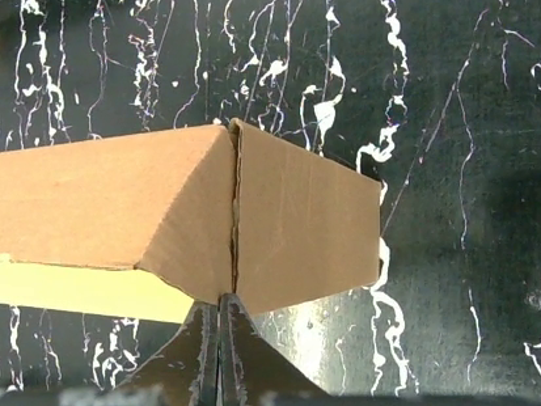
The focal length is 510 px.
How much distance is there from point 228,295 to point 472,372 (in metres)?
0.205

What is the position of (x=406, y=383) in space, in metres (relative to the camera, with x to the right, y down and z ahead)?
(0.080, 0.107, 0.304)

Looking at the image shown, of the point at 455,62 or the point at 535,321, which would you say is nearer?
the point at 535,321

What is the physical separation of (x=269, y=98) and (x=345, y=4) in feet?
0.242

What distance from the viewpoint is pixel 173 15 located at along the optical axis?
0.387 m

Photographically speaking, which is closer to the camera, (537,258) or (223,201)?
(223,201)

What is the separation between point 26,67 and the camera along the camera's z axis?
45.6cm

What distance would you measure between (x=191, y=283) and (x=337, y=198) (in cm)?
12.1

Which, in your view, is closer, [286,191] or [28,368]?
[286,191]

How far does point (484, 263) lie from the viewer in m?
0.290

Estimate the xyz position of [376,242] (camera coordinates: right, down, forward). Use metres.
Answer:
(0.061, 0.024, 0.306)

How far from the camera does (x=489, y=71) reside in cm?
29.5

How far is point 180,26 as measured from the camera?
38.5 cm

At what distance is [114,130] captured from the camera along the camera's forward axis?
40.8cm

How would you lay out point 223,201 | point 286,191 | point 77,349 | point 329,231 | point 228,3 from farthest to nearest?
1. point 77,349
2. point 228,3
3. point 329,231
4. point 286,191
5. point 223,201

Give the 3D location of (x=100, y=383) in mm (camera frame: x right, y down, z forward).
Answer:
(-141, 149, 404)

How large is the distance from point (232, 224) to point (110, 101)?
30.0 centimetres

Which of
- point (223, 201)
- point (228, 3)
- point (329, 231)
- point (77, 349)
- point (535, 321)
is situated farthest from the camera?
point (77, 349)

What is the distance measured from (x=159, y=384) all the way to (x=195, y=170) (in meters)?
0.066

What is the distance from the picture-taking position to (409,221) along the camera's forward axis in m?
0.308

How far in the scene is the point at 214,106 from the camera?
369mm

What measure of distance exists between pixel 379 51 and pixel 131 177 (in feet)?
0.733

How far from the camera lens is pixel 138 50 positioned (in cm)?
40.1
